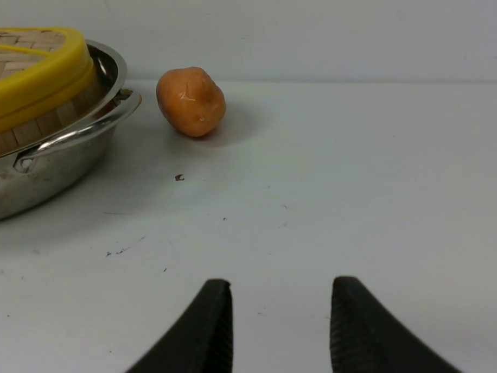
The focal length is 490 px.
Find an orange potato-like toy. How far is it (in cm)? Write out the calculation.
Location: (192, 105)
Opposite edges: (166, 72), (214, 129)
Size in the image = sqrt((214 - 166)^2 + (129 - 72)^2) = 75 px
True size: about 7.0 cm
Distance = focal length * true size / size in the image = 490 * 7.0 / 75 = 45.7 cm
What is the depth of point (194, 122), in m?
0.452
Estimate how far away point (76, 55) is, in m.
0.388
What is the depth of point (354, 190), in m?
0.401
